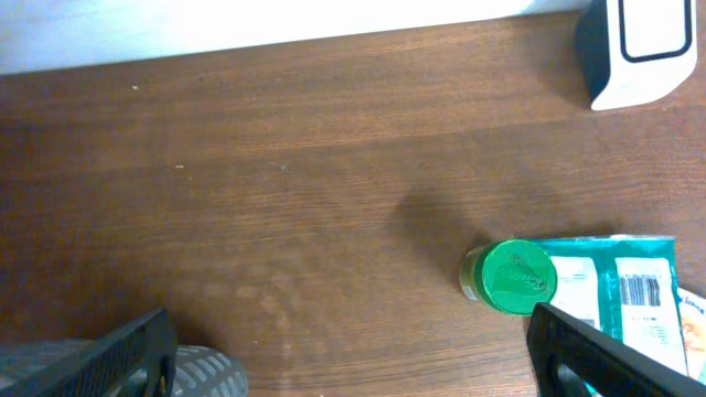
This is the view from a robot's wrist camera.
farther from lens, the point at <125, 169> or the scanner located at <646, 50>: The point at <125, 169>
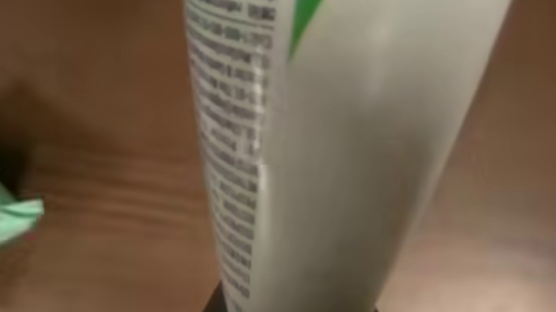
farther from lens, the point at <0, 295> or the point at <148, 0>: The point at <0, 295>
